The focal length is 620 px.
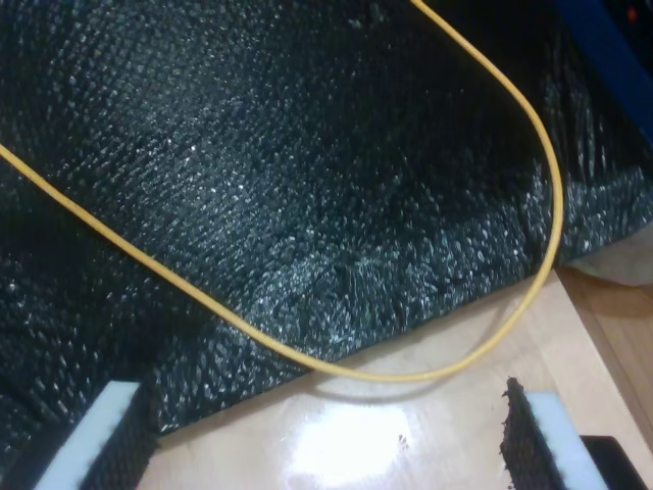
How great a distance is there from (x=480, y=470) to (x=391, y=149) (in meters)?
0.24

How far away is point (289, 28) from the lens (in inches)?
19.62

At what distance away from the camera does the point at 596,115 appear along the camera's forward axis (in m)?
0.50

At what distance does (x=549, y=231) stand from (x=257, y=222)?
0.21 metres

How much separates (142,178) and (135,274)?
0.235 ft

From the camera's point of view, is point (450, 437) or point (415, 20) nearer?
point (450, 437)

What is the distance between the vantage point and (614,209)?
471 mm

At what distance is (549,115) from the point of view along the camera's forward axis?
49.2 cm

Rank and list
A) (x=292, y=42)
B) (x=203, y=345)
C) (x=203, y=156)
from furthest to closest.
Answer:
(x=292, y=42) → (x=203, y=156) → (x=203, y=345)

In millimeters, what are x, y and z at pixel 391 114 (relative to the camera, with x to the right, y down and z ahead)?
(44, -99, 480)

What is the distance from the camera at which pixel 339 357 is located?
16.40 inches

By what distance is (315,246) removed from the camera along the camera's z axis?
440 millimetres

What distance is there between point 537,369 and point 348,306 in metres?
0.17

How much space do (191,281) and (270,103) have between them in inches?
5.91

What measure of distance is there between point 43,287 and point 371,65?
0.29m

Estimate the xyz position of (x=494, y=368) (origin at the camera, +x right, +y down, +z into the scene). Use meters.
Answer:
(0.124, 0.097, 0.483)

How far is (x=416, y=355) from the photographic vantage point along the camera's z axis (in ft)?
1.56

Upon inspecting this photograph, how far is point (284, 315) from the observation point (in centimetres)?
42.1

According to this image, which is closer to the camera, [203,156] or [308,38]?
[203,156]

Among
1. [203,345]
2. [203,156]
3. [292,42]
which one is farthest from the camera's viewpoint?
[292,42]

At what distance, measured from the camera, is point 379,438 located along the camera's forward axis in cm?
45.7

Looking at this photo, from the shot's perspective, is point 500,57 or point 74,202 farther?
point 500,57

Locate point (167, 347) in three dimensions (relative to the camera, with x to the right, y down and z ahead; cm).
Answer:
(-10.8, 6.8, 40.6)
